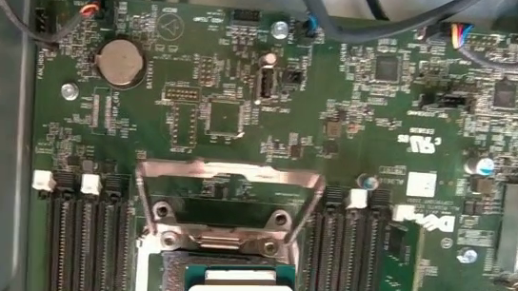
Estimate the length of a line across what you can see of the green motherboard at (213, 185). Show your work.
Physical span ≈ 21.7 cm
Edges: (39, 182), (502, 190)
Apparent span = √((502 - 39)² + (190 - 182)²) = 463 px
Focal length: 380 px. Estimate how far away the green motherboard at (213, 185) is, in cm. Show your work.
Depth = focal length · physical span / apparent span = 380 · 21.7 / 463 = 17.8 cm
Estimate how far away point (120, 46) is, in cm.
16.9
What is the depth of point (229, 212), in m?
0.18
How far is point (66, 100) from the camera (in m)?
0.18
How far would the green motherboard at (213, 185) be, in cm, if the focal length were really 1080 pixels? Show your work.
Depth = focal length · physical span / apparent span = 1080 · 21.7 / 463 = 50.6 cm
